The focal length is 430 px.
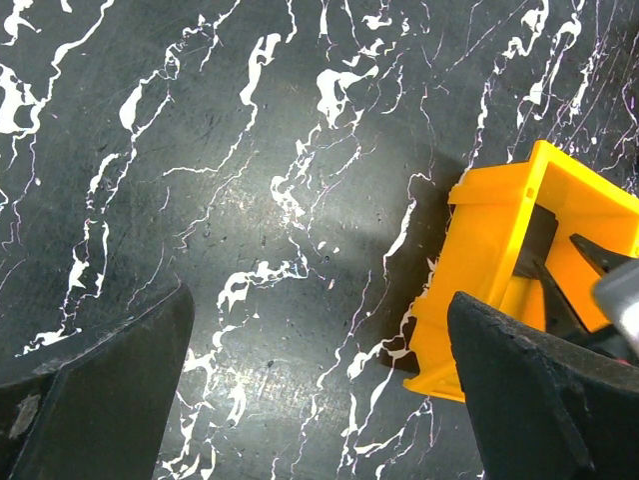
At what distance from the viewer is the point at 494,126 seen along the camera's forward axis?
35.0 cm

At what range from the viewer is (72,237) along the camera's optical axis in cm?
24.6

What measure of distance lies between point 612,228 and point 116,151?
342mm

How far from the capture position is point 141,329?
0.355ft

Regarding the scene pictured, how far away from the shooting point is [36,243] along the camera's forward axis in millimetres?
240

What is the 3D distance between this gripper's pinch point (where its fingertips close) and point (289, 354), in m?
0.158

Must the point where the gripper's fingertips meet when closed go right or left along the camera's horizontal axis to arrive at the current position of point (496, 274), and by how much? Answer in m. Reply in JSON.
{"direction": "right", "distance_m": 0.107}

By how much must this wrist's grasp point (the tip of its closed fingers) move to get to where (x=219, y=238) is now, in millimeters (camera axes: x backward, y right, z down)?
(-126, -63, -20)

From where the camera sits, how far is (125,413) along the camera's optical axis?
0.100 metres

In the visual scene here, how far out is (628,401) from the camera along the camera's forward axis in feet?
0.197

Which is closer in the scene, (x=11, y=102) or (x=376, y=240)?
(x=11, y=102)

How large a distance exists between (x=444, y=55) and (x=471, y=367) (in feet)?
0.913

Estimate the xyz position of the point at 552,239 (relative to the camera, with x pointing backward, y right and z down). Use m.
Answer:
(-0.358, 0.196, 0.000)

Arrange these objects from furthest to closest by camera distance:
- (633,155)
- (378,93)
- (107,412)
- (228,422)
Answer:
(633,155) > (378,93) > (228,422) > (107,412)

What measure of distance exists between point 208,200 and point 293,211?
0.056m

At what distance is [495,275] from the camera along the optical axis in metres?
0.258

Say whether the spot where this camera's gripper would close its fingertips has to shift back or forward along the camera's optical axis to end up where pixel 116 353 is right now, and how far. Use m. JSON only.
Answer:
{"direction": "back", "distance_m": 0.053}

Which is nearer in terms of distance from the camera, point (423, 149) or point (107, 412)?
point (107, 412)

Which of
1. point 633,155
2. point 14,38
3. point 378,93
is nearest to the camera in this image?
point 14,38

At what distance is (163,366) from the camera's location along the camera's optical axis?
0.123 meters

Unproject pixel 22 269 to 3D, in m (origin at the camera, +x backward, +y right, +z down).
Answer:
(-0.238, -0.165, 0.016)

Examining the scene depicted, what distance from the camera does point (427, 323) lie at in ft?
1.008

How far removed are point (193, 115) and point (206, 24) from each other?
5.7cm

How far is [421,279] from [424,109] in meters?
0.129

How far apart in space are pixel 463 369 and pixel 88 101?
0.794 ft

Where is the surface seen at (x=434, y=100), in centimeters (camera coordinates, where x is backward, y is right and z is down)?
(-32.8, 8.8, -10.6)

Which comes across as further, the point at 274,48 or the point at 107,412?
the point at 274,48
